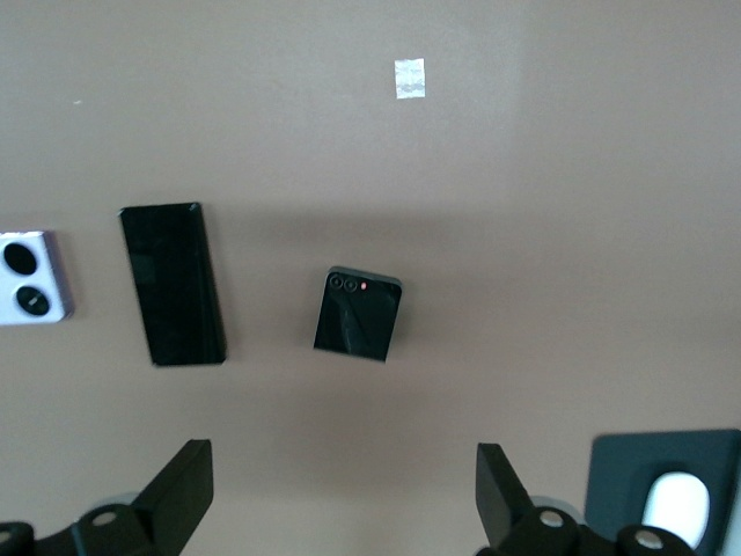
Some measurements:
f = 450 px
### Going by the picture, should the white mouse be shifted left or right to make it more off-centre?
right

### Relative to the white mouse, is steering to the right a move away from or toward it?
toward

